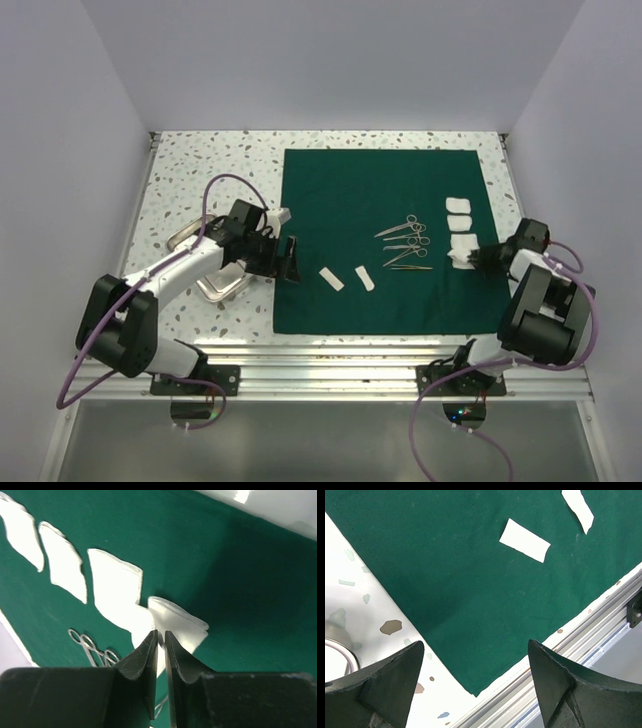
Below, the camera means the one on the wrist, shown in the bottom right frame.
Which way must you shift to be aligned with the aluminium rail near column 602, row 619: left or right? Tell me briefly.
From what I can see, right.
Please estimate how far the aluminium rail near column 602, row 619 lies ahead of the gripper tips along its pointing axis. Tell me briefly.
Roughly 0.144 m ahead of the tips.
